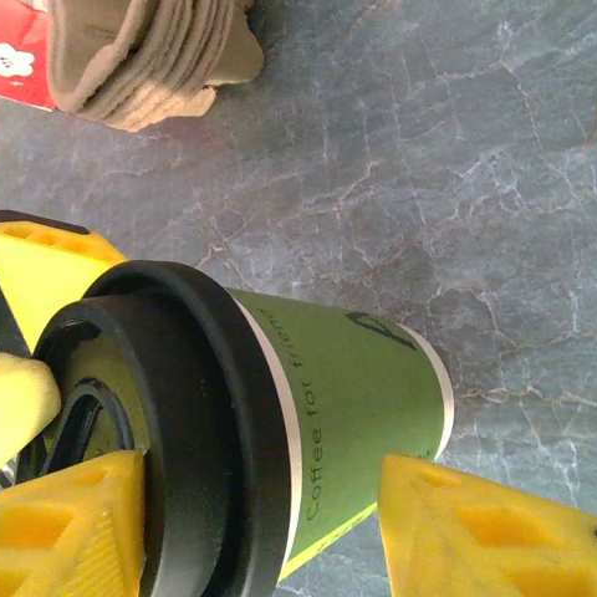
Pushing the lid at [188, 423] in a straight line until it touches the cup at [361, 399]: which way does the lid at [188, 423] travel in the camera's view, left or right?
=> right
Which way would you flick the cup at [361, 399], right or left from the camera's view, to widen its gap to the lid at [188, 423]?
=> right
